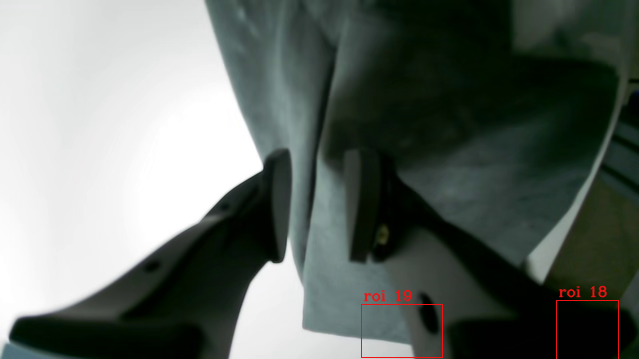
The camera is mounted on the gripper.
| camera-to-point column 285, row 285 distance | 20.9 centimeters. |
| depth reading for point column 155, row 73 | 14.7 centimeters. |
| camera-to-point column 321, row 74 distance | 12.3 centimeters. |
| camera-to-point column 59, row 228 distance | 20.5 centimeters. |
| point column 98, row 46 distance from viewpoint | 14.4 centimeters. |
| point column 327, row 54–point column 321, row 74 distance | 0.9 centimeters. |
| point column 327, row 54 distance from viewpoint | 11.9 centimeters. |
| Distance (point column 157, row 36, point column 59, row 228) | 17.5 centimeters. |
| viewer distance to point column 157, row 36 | 13.9 centimeters. |
